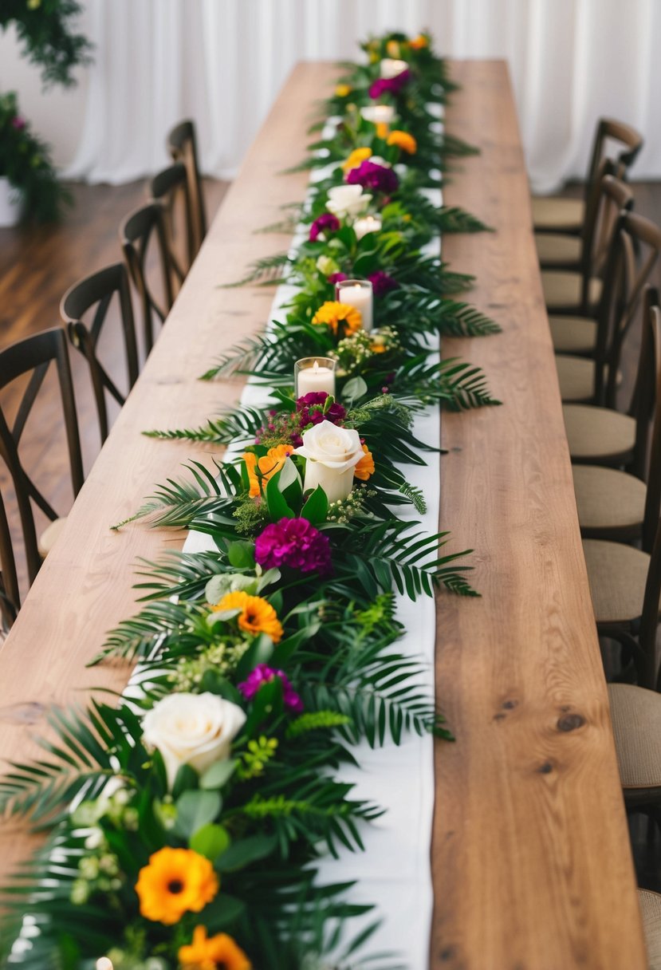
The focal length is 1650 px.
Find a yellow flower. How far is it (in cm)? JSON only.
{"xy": [175, 885], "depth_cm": 148.8}
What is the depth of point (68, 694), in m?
1.829
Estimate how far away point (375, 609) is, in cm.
185.7
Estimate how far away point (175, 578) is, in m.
1.981
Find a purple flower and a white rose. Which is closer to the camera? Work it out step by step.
Purple flower: pixel (293, 547), depth ~ 186.0 cm
White rose: pixel (192, 731), depth ~ 159.6 cm
Compare the depths: 159.6 < 186.0
Closer: white rose
